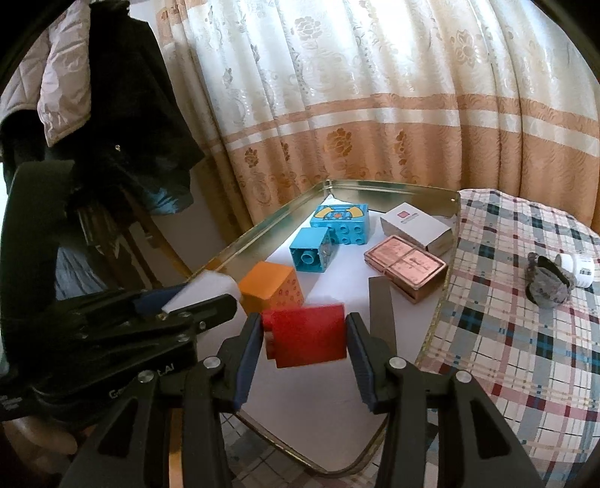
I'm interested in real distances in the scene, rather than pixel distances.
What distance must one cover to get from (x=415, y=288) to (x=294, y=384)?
0.113 m

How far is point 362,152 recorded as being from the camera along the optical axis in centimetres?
56.5

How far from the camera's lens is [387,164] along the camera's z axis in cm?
44.9

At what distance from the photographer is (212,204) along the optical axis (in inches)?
45.60

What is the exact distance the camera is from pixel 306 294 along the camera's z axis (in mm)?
212

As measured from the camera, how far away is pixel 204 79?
64.7 cm

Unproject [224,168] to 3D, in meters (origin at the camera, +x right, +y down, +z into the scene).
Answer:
(-0.343, -0.396, 0.916)

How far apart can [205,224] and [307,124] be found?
2.924 feet

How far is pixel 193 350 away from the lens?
0.284 ft

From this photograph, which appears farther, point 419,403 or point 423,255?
point 423,255

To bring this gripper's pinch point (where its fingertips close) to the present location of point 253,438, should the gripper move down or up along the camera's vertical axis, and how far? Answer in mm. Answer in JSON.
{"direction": "down", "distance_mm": 82}

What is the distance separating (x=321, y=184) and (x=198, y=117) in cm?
85.6

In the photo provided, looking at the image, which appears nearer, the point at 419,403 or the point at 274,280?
the point at 419,403

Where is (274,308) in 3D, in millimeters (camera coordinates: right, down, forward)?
(-21, 37, 168)

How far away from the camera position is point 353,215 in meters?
0.246

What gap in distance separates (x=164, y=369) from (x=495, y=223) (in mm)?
371

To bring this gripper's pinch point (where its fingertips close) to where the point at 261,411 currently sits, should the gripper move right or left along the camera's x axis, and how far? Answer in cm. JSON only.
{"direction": "left", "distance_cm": 2.9}

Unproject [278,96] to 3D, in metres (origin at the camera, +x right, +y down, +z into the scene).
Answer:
(-0.070, -0.471, 0.547)

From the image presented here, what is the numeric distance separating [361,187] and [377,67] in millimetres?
288

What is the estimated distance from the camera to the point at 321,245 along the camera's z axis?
0.220 m

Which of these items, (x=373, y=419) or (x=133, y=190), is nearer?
(x=373, y=419)

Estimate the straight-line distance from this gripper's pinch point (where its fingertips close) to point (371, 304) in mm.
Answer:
53

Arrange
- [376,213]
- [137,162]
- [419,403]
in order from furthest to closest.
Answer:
[137,162] → [376,213] → [419,403]

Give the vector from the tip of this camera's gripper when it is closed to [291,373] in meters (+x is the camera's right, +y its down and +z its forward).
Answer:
(-0.009, 0.045, 0.020)

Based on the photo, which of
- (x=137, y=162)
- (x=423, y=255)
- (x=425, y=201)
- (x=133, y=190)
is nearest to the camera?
(x=423, y=255)

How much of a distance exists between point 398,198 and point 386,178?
23.1cm

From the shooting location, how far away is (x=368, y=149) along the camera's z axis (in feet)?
1.808
